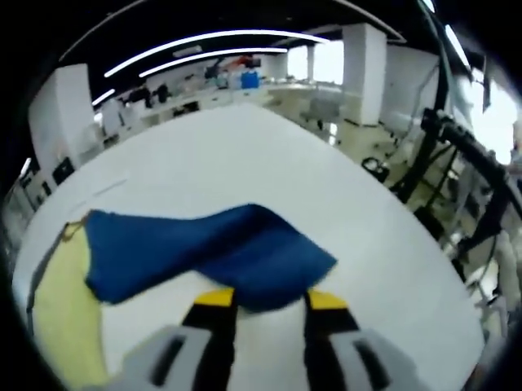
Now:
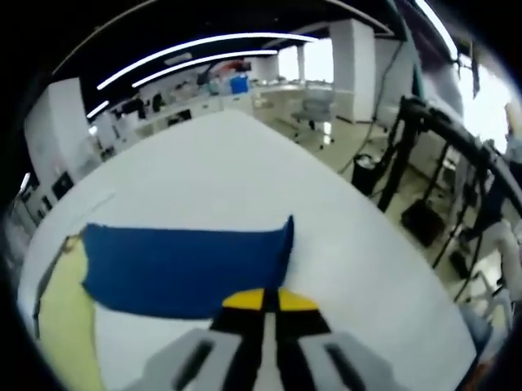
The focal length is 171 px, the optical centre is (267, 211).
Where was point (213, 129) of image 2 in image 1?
[230, 120]
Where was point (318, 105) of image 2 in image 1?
[327, 106]
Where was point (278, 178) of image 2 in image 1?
[315, 175]
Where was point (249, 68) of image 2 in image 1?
[259, 65]
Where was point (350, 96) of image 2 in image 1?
[358, 99]
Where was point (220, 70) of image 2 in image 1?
[229, 65]
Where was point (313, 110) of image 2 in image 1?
[322, 111]
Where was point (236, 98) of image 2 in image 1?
[246, 93]
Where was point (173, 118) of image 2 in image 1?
[178, 109]
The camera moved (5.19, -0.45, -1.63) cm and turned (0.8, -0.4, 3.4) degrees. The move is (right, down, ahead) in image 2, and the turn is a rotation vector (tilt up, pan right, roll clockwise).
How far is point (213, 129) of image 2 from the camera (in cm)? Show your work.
Same point in image 1: (230, 120)
Lens distortion: too large to triangulate
Estimated depth ~ 52.8 cm
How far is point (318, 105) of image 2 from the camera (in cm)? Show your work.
Same point in image 1: (327, 106)
Lens distortion: too large to triangulate
Estimated depth ~ 191.2 cm
